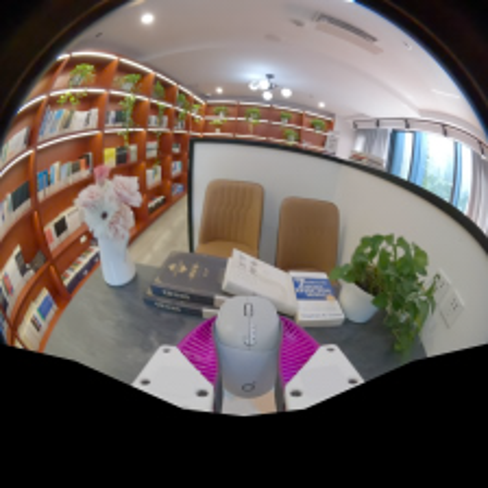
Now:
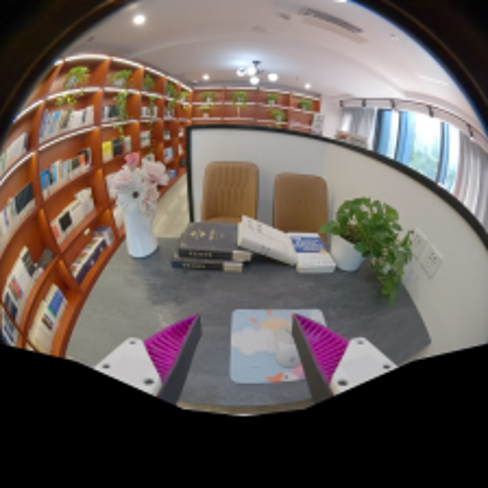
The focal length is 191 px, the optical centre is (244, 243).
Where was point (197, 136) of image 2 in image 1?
[200, 150]
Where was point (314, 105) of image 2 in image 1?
[328, 125]
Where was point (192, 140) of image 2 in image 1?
[195, 154]
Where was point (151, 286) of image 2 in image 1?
[118, 323]
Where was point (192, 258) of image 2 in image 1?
[167, 298]
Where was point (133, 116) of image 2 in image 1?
[140, 124]
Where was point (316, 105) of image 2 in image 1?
[330, 125]
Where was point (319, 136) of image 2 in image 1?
[332, 156]
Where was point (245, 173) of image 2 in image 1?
[249, 194]
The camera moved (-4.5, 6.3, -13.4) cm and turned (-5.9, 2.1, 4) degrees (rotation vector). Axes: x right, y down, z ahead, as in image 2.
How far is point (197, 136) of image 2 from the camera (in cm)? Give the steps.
Match in image 1: (200, 150)
Lens distortion: too large to triangulate
Depth ≈ 130.6 cm
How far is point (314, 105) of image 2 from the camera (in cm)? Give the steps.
Match in image 1: (328, 125)
Lens distortion: too large to triangulate
Depth ≈ 349.0 cm
